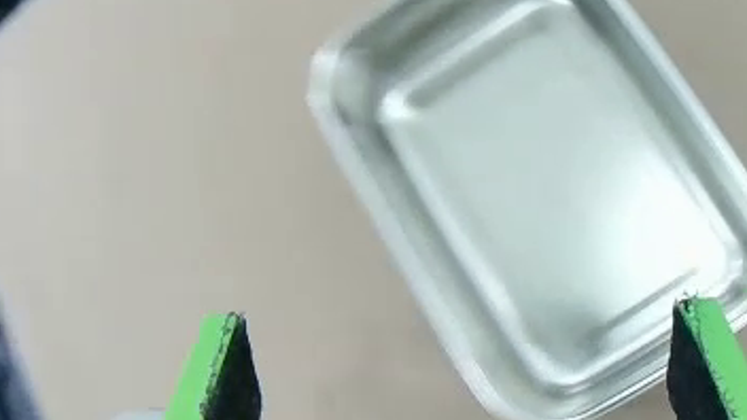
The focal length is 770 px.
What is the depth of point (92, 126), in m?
0.41
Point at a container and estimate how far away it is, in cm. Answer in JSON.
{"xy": [550, 185], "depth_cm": 34.5}
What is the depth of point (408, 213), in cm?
33.6
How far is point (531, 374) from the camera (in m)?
0.33
